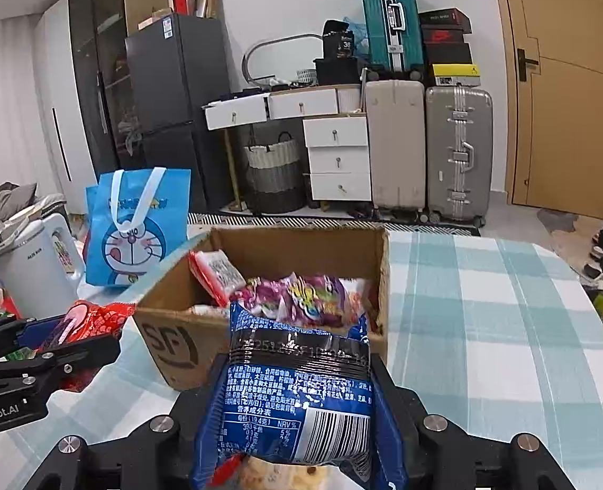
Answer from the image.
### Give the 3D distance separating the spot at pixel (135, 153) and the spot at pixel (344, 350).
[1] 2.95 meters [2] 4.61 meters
[1] 2.95 meters

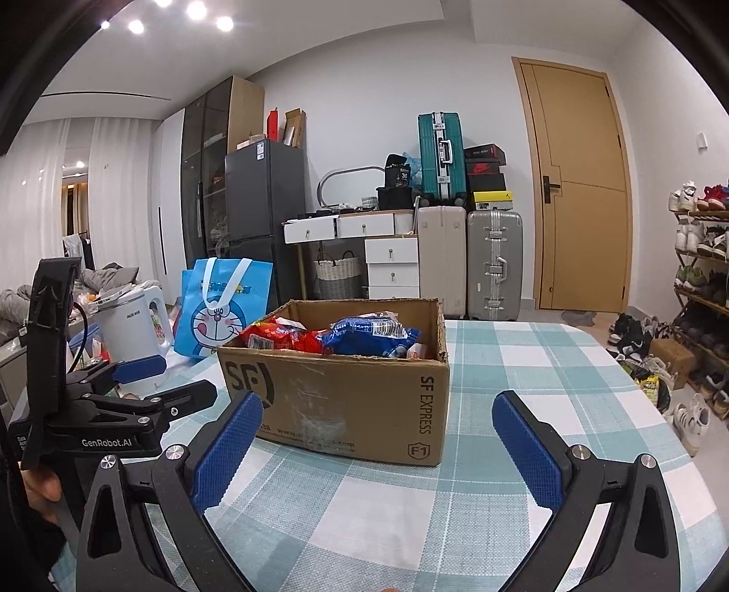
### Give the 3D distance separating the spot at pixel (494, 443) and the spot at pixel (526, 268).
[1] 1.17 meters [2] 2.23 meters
[2] 2.23 meters

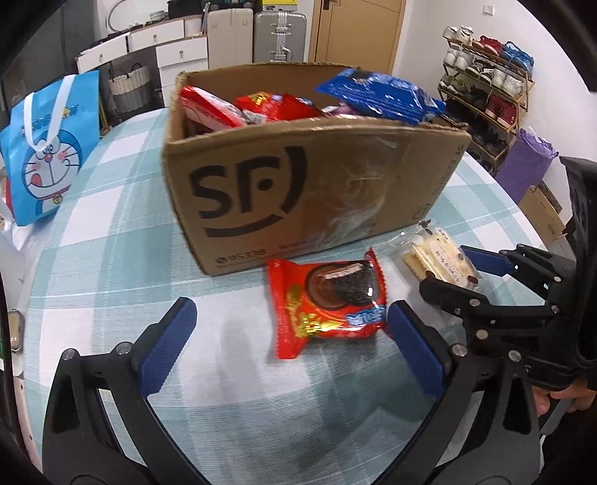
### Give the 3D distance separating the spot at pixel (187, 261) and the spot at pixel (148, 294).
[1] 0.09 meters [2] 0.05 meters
[2] 0.05 meters

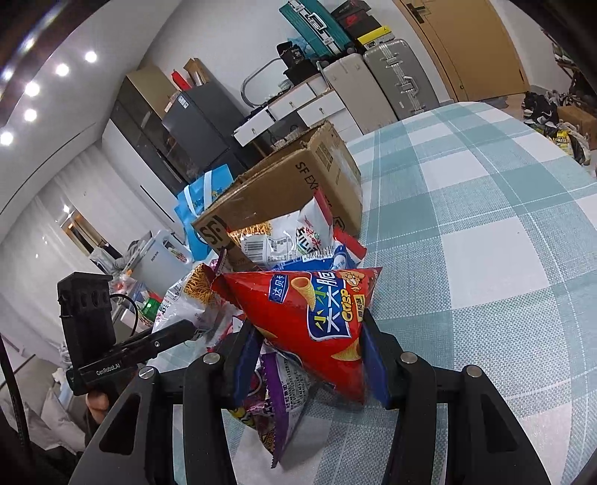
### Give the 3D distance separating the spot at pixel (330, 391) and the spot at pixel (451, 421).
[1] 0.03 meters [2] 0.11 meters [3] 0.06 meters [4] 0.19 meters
[2] 0.11 meters

